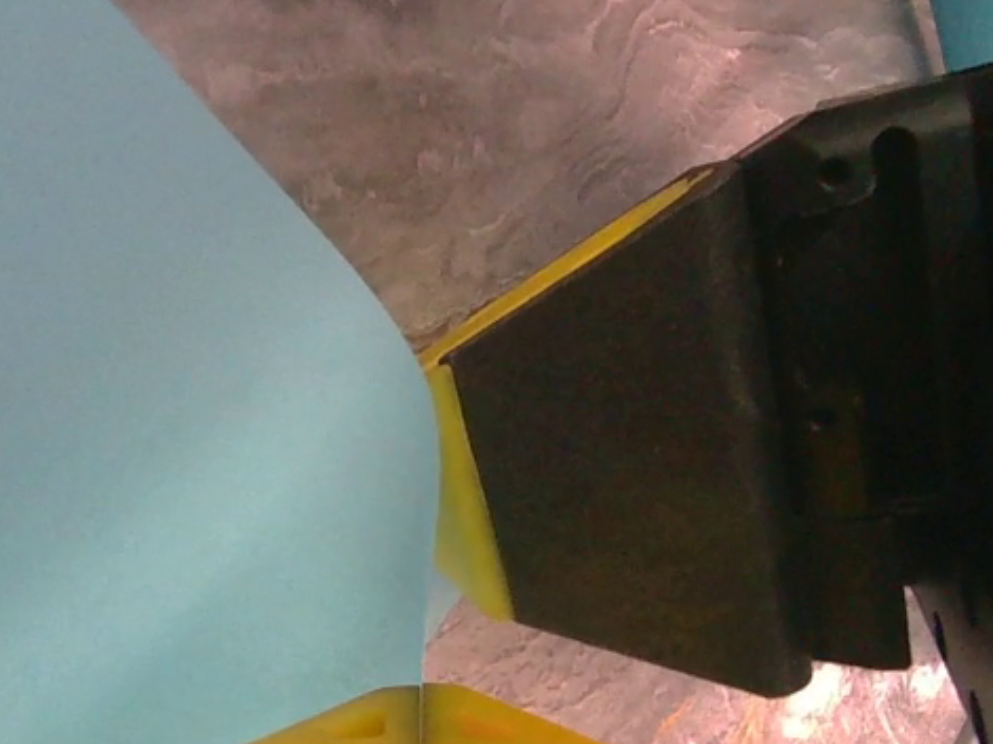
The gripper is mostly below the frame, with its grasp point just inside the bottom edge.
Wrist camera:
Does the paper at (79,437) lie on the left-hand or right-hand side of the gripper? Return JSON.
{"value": "left"}
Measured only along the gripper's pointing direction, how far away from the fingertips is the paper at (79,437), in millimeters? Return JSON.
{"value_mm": 33}
